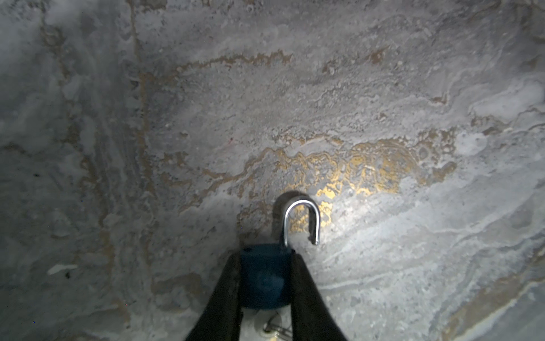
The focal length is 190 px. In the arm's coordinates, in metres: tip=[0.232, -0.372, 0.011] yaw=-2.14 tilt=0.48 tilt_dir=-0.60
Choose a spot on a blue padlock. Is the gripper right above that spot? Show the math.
Blue padlock: pixel (265, 259)
Where the gripper would land: (266, 270)
Offset right in the image: about 0.000 m
Offset up in the image: about 0.009 m
Image right, in the arm's axes = (cos(yaw), sin(yaw)) = (cos(-2.14), sin(-2.14)) = (-0.539, -0.842)
Image up, in the arm's axes = (-sin(yaw), cos(yaw)) = (0.842, -0.539)
Move = offset right * image right + offset up * image up = 0.000 * (-0.539, -0.842) + 0.009 * (0.842, -0.539) = (0.008, -0.005) m
New position = tip + move = (0.232, -0.372) + (0.008, -0.005) = (0.240, -0.377) m
Length of the move = sqrt(0.008^2 + (-0.005)^2) = 0.009 m
Lined up (within 0.02 m)? 0.009 < 0.02, so yes
